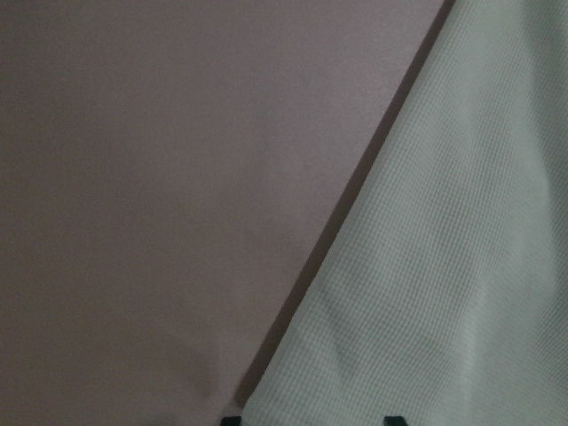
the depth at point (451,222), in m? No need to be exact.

Estimated at 0.21 m.

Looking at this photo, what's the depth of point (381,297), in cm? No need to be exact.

Roughly 19 cm.

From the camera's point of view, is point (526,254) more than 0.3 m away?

No

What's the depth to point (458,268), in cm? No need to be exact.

It's 21 cm away.

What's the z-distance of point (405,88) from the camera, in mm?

204 mm or so.

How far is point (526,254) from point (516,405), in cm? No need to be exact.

Best guess: 8 cm.

